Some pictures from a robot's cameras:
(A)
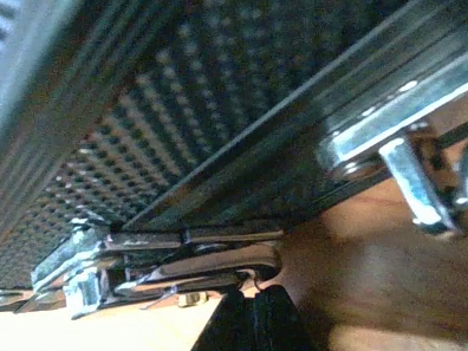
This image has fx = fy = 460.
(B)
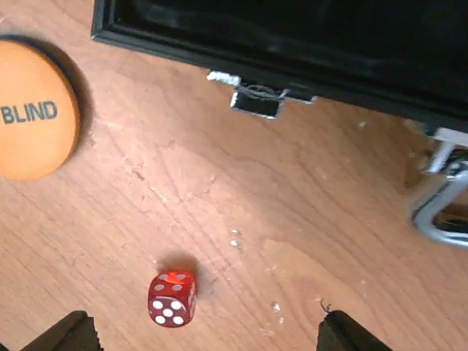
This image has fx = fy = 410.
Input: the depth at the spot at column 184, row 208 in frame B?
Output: roughly 0.149 m
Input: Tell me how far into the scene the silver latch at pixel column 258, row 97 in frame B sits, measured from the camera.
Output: roughly 0.103 m
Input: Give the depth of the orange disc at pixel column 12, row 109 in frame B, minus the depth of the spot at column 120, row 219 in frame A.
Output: 0.054 m
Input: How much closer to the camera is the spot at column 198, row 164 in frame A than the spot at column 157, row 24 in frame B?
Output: 0.032 m
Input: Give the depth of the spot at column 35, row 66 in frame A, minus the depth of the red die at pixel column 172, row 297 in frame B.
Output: -0.105 m
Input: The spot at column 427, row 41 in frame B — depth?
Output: roughly 0.112 m
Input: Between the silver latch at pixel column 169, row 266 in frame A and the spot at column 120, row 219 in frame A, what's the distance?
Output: roughly 0.013 m
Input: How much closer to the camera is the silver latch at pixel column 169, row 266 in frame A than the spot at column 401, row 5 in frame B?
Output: 0.027 m
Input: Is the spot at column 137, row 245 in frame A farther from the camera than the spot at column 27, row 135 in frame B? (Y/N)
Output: N
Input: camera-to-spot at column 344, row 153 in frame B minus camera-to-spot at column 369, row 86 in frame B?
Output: roughly 0.043 m
